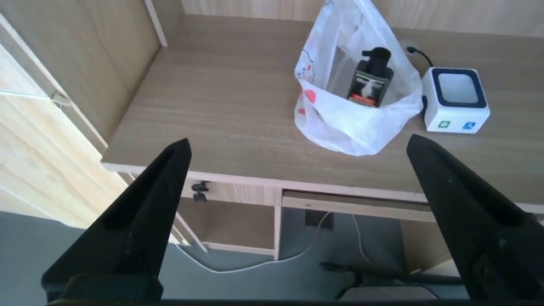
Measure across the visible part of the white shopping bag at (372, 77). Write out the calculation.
True size: about 22.8 cm
Endpoints: (297, 77), (419, 77)
Apparent size = 419 - 297 = 122 px
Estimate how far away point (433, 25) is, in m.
0.668
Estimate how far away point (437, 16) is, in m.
0.649
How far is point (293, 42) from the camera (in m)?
0.656
